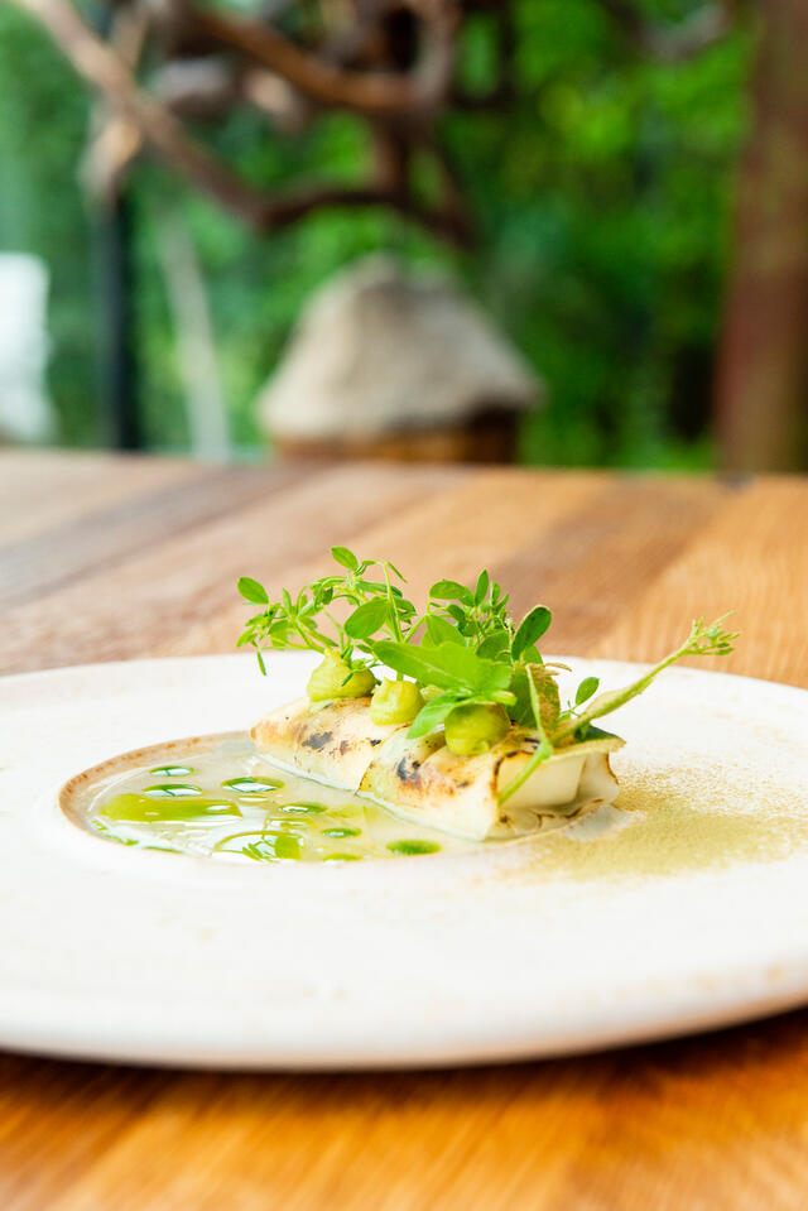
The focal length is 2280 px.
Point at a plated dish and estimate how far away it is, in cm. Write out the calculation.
Location: (393, 734)
Edge pixels: (85, 810), (731, 648)
Span in pixels = √((731 - 85)² + (810 - 648)²) = 666 px
Real span ≈ 13.5 cm
Distance from the camera = focal length × real span / span in pixels = 2280 × 13.5 / 666 = 46.2 cm
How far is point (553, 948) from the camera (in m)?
0.392
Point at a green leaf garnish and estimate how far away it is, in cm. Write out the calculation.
Location: (446, 649)
Edge pixels: (241, 592), (726, 653)
Span in pixels = √((726 - 241)² + (653 - 592)²) = 489 px
Real span ≈ 10.1 cm
Distance from the camera = focal length × real span / span in pixels = 2280 × 10.1 / 489 = 47.1 cm
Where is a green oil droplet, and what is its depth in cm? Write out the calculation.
Location: (164, 810)
Edge pixels: (100, 810), (239, 810)
Span in pixels = 239 - 100 = 139 px
Real span ≈ 2.8 cm
Distance from the camera = focal length × real span / span in pixels = 2280 × 2.8 / 139 = 45.9 cm
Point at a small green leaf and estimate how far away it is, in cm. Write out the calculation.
Location: (443, 666)
Edge pixels: (374, 650), (508, 681)
Span in pixels = √((508 - 374)² + (681 - 650)²) = 138 px
Real span ≈ 2.7 cm
Distance from the camera = focal length × real span / span in pixels = 2280 × 2.7 / 138 = 44.6 cm
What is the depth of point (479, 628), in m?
0.479
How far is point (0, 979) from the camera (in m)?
0.380
